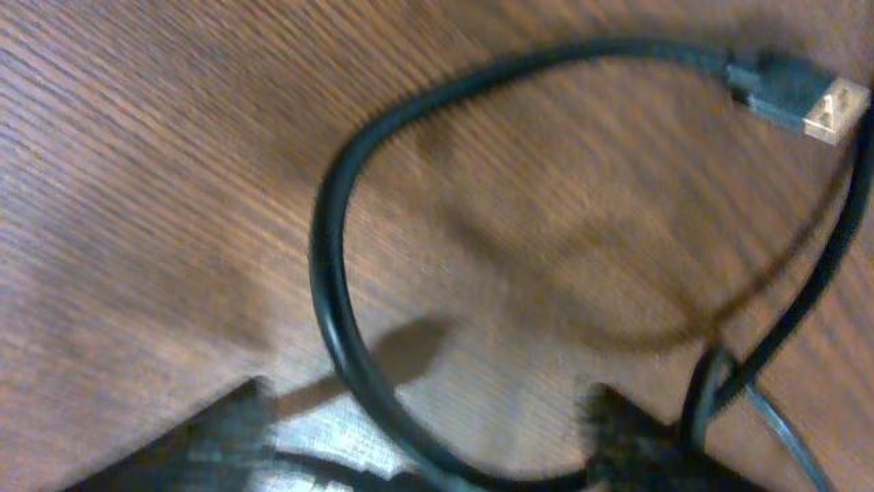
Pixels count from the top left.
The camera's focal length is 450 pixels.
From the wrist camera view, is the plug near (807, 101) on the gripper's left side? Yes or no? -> no
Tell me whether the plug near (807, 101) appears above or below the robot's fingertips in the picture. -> above
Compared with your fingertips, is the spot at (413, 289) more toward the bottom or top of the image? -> top
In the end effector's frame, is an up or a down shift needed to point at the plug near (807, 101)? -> up
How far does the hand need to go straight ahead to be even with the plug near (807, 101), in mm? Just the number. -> 53
